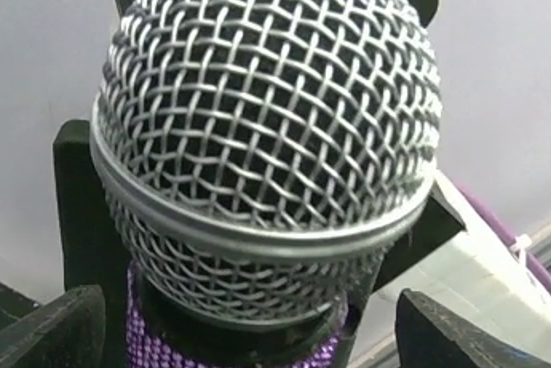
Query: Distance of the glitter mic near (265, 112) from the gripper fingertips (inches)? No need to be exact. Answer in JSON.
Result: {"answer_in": 3}
